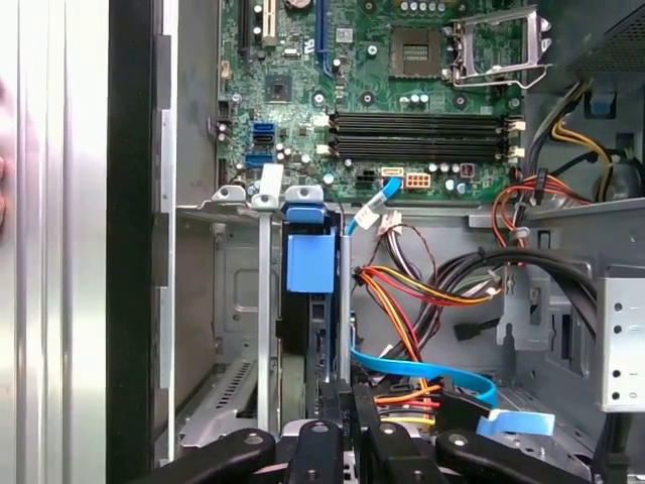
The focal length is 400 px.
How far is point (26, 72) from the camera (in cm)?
34.7
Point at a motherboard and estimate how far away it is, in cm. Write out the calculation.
Pixel: (339, 93)
Opposite edges: (219, 101), (521, 101)
Size in the image = 521 - 219 = 302 px
Real size ~ 24.8 cm
Depth = focal length * real size / size in the image = 400 * 24.8 / 302 = 32.8 cm
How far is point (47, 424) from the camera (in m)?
0.35
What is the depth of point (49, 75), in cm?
34.7
